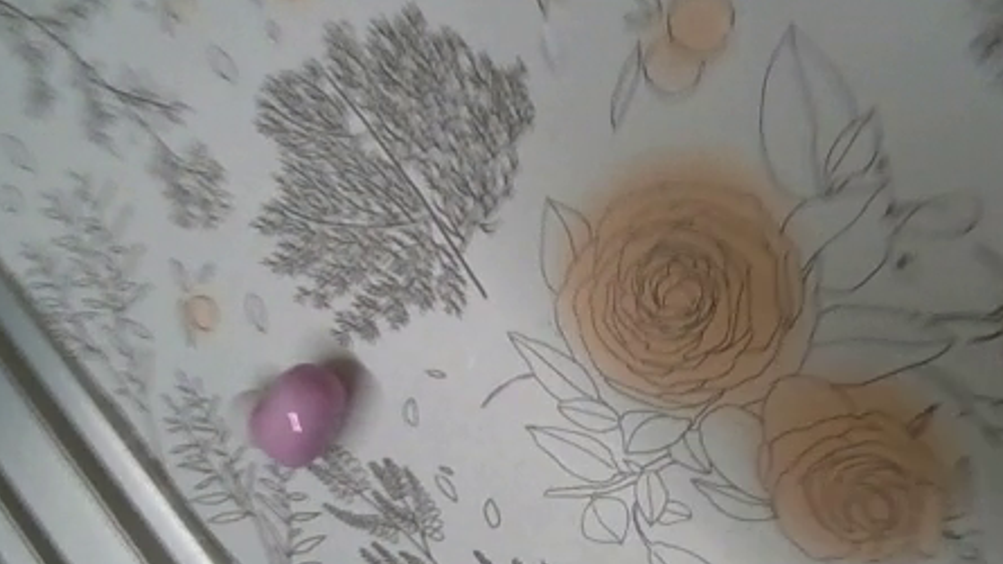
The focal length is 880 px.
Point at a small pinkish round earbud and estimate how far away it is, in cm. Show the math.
Pixel: (300, 411)
Edges: (271, 457), (330, 369)
Apparent size = √((330 − 271)² + (457 − 369)²) = 106 px
True size ≈ 2.1 cm
Depth = focal length × true size ÷ apparent size = 880 × 2.1 ÷ 106 = 17.4 cm
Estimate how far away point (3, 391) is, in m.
0.221
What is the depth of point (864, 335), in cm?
13.6
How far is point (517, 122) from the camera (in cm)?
15.5
